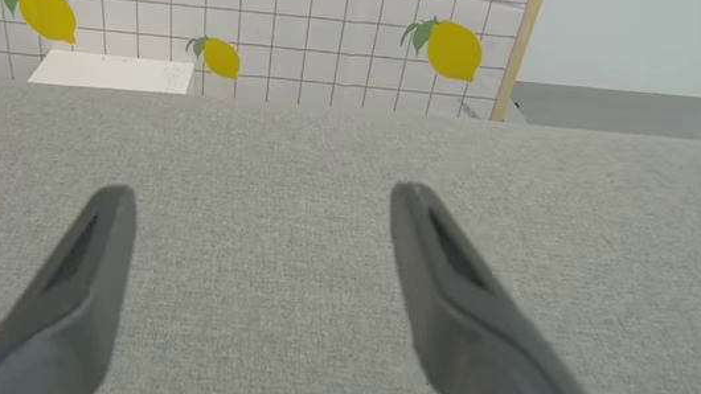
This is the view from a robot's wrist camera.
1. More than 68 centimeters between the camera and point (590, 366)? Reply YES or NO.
NO.
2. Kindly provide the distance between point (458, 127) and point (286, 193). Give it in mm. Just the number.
154
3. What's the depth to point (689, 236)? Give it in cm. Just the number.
38
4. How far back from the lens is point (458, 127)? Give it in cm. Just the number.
45
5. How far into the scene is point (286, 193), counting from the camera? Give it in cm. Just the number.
35
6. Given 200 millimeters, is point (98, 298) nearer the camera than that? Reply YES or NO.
YES.
